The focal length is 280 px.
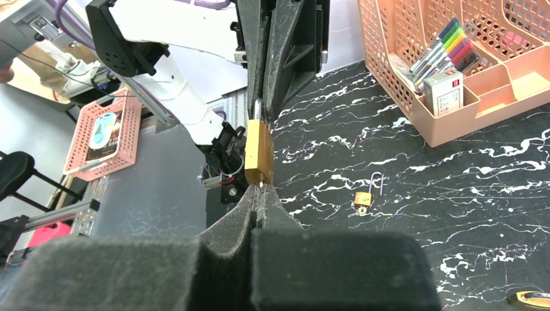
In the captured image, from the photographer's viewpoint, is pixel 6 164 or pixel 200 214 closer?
pixel 200 214

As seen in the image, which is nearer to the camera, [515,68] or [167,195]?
[515,68]

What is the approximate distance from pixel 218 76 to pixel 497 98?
69.9cm

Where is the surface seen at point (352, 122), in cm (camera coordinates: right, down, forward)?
(18.5, -8.6, 67.5)

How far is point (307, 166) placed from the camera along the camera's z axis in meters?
0.647

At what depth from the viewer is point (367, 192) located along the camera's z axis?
56.1 centimetres

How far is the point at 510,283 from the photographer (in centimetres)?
40.3

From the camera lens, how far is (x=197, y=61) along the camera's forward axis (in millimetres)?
818

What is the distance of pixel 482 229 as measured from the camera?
1.487 ft

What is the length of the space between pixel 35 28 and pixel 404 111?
40.74 inches

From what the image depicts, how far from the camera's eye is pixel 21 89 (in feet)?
6.571

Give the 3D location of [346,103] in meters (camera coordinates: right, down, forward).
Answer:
(0.182, -0.141, 0.719)

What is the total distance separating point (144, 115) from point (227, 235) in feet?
3.554

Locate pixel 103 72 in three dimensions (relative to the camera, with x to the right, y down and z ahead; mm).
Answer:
(-784, -393, 1269)

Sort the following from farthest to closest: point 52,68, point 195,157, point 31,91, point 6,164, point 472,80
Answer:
point 31,91
point 6,164
point 52,68
point 195,157
point 472,80

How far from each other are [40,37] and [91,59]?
517 mm

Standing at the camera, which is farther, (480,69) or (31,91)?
(31,91)

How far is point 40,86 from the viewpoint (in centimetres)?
201.8

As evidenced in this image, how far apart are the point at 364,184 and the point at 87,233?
29.89 inches

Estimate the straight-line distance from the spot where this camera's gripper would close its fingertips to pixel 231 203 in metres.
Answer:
0.531

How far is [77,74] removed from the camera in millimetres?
1257

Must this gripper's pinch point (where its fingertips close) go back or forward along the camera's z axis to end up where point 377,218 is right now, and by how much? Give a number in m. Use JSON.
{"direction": "forward", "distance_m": 0.375}

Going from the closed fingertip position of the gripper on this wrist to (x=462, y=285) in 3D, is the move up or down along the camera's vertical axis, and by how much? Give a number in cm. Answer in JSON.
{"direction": "down", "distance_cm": 17.5}

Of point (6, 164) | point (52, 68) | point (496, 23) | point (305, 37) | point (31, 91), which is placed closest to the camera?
point (305, 37)

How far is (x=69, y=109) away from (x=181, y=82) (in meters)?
2.472

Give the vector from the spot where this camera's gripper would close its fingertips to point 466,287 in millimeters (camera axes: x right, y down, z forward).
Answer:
(295, 177, 268)

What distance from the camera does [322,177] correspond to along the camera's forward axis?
24.31 inches
